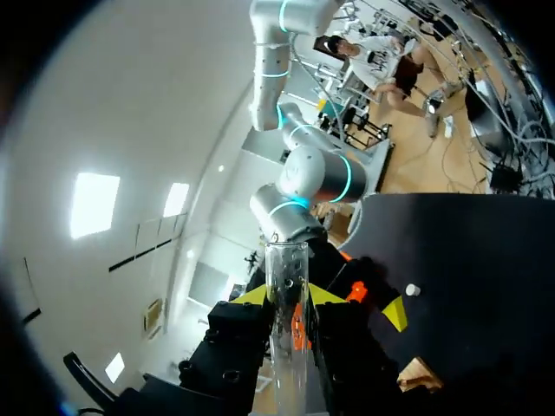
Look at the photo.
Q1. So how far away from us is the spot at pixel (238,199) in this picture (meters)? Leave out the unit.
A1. 5.12

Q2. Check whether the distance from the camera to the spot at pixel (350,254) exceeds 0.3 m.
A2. Yes.

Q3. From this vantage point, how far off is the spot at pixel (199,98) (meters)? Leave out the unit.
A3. 2.05

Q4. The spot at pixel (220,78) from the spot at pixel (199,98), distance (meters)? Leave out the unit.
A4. 0.57

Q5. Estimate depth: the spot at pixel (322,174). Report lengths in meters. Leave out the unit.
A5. 0.30

